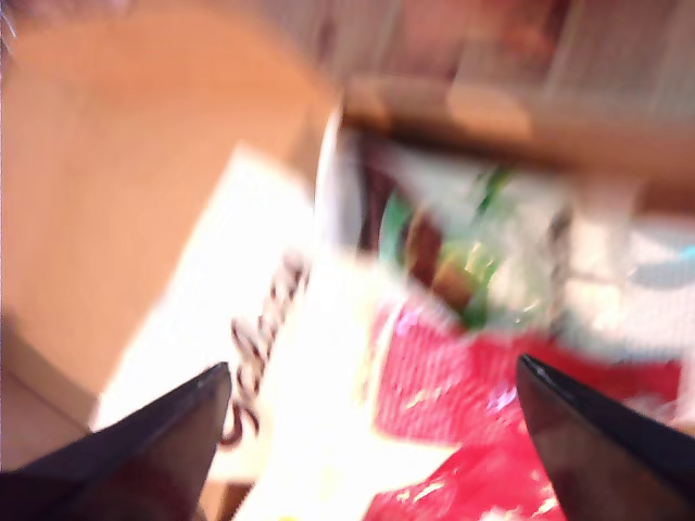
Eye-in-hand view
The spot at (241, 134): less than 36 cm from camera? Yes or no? yes
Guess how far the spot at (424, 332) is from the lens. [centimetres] Roughly 15.6 cm.
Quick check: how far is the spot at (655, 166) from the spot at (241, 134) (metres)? ~0.175 m
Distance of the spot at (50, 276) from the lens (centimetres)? About 28.6 cm from the camera.
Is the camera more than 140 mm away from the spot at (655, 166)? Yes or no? yes
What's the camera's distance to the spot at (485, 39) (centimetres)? The depth is 24.9 cm.
